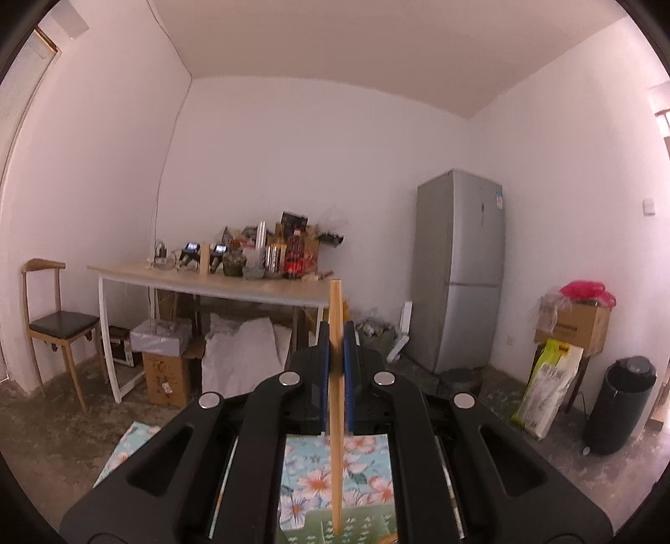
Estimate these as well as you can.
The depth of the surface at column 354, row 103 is 2.31 meters.
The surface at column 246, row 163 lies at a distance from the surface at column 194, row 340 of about 1.62 meters.
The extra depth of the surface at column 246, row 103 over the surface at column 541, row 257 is 0.61 meters.
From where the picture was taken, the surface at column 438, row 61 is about 1.70 meters away.
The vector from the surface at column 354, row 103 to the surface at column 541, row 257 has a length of 2.28 meters.
